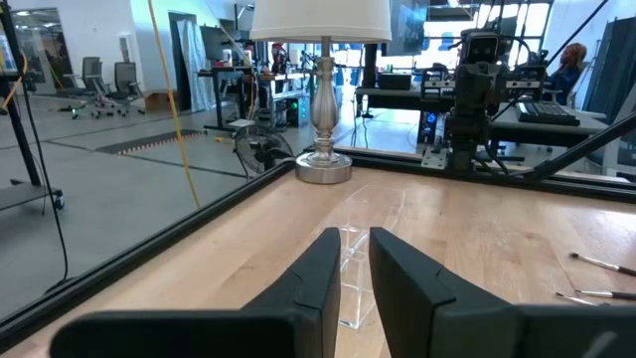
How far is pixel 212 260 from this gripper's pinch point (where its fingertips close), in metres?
0.35

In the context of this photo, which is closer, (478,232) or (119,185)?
(478,232)

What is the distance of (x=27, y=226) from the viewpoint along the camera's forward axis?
2.22 meters

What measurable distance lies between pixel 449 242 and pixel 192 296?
0.35 meters

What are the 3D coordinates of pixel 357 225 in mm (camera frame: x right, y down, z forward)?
(58, 66, 508)

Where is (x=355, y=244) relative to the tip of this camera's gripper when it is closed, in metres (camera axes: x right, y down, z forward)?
(0.039, 0.067, 0.347)

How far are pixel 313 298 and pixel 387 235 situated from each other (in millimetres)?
43

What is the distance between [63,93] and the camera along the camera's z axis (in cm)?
543.3

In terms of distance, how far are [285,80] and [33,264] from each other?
11.341ft

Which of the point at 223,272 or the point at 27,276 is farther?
the point at 27,276

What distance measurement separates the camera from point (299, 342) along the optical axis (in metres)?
0.04

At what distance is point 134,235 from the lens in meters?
2.11

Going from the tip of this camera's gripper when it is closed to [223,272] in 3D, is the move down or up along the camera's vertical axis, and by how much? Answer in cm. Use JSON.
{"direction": "down", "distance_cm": 9.0}

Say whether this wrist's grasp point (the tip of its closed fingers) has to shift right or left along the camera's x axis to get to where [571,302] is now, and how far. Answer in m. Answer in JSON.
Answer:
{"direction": "right", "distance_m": 0.263}

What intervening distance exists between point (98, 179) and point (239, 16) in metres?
2.92

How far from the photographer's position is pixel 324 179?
0.67 metres

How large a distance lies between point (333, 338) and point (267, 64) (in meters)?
4.73

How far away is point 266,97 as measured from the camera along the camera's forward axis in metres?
4.31

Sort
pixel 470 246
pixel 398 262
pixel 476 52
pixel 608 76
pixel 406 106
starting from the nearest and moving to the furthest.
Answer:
pixel 398 262 → pixel 470 246 → pixel 476 52 → pixel 406 106 → pixel 608 76

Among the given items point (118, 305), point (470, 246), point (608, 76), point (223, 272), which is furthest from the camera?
point (608, 76)

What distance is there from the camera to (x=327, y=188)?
2.135ft

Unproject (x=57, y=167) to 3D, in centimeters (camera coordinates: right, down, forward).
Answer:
(-276.5, -16.3, 334.8)

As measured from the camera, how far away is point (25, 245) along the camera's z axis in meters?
1.99

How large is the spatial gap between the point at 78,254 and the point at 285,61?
3.44 m

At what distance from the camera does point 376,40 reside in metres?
0.58

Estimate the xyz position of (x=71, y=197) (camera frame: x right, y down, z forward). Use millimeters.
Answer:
(-2080, 119, 2659)

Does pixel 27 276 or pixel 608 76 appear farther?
pixel 608 76
